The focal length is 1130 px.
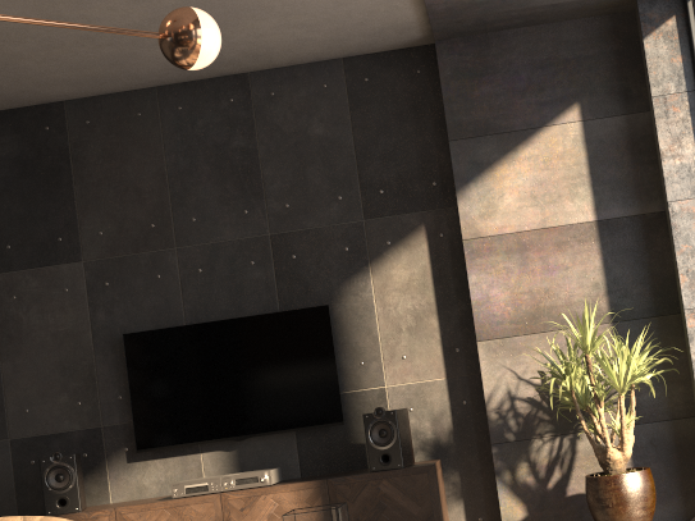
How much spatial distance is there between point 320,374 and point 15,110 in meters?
2.54

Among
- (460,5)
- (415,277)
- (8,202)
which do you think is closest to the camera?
(460,5)

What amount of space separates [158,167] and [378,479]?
2410 mm

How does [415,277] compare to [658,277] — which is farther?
[415,277]

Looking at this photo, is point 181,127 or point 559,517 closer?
point 559,517

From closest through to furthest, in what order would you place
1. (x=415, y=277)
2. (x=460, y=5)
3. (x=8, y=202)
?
1. (x=460, y=5)
2. (x=415, y=277)
3. (x=8, y=202)

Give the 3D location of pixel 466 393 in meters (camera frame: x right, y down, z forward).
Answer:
(0.71, 0.80, 6.70)

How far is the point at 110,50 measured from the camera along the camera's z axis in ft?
21.3

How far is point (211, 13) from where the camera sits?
6.08 m

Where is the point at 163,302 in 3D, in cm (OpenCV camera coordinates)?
(-112, 26, 705)

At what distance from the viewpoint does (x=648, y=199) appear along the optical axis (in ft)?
21.2

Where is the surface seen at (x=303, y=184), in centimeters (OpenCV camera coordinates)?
(-26, -46, 700)

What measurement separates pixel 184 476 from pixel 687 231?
130 inches

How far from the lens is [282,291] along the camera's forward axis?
6.94 metres

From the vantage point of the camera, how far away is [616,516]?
5.79 m

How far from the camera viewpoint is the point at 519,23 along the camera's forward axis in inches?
261

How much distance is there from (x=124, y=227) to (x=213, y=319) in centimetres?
80

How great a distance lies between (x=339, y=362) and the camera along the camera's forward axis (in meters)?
6.84

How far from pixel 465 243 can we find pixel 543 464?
1.36m

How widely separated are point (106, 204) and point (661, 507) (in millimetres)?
3808

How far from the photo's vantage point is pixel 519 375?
21.2ft

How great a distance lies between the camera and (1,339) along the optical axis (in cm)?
718

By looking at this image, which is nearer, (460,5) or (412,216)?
(460,5)
